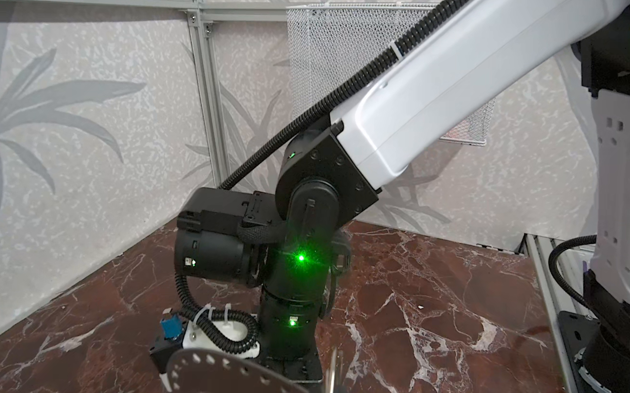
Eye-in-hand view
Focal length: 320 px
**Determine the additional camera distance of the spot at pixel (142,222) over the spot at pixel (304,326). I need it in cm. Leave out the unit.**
40.3

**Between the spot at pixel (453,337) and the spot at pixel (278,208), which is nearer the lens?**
spot at pixel (278,208)

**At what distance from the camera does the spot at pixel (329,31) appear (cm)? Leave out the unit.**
61.5

